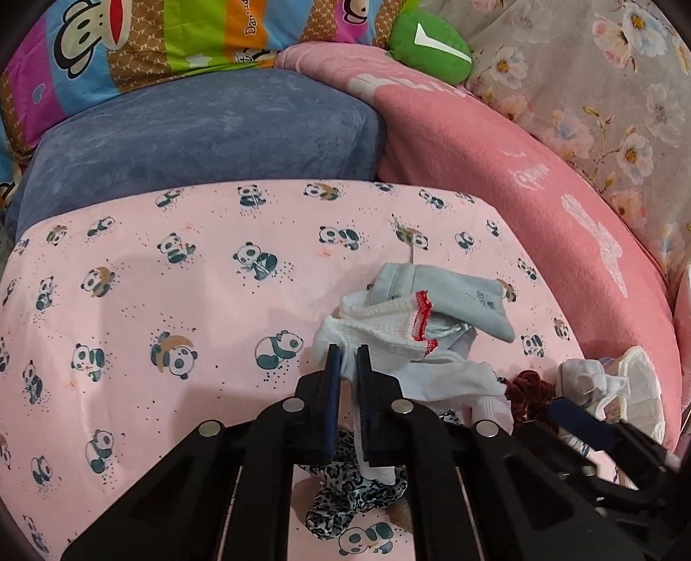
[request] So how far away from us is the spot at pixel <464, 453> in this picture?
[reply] I'd say 62 millimeters.
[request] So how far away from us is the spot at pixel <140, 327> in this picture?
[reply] I'd say 147 millimeters.
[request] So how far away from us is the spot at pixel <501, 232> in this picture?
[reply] I'd say 322 millimeters.
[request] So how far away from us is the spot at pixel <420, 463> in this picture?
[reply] I'd say 53 millimeters.
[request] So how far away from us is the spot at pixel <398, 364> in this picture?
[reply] I'd say 123 millimeters.
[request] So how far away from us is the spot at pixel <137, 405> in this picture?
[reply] I'd say 118 millimeters.
